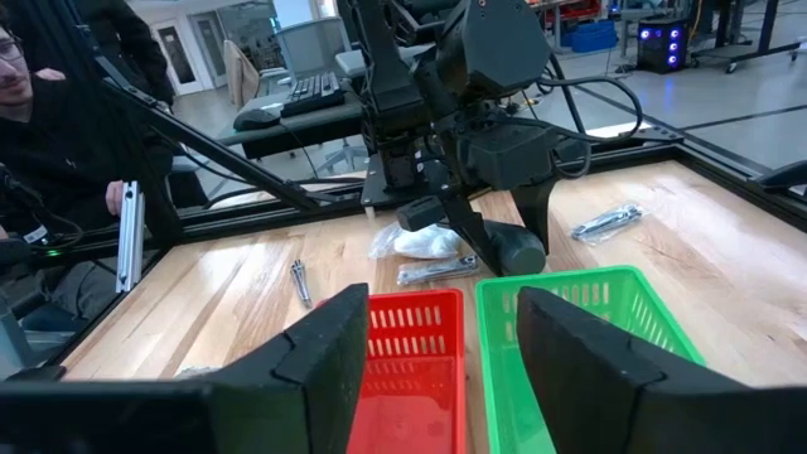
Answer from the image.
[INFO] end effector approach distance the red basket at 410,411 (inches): 5.0
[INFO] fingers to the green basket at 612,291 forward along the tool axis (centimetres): 16.1
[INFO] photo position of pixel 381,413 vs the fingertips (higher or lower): lower
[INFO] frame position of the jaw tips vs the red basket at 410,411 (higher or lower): higher
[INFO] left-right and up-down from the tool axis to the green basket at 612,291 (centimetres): 13.8 to the right; 8.9 down
